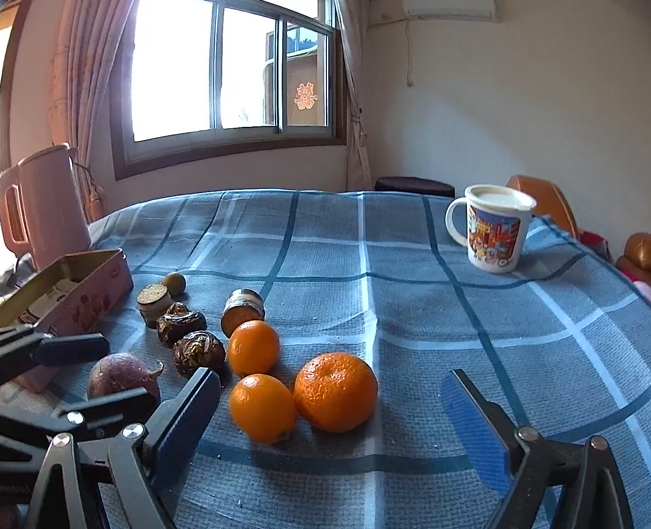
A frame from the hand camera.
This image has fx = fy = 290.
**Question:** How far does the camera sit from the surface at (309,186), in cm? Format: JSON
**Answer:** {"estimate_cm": 209.8}

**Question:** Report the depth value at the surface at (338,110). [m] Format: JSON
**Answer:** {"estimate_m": 2.164}

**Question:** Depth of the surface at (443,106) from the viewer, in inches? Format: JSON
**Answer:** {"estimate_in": 78.7}

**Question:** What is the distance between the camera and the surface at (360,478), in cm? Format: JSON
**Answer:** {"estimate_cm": 11.3}

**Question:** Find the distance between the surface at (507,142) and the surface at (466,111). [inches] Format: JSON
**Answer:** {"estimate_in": 16.3}

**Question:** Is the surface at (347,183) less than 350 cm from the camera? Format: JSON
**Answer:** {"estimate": true}

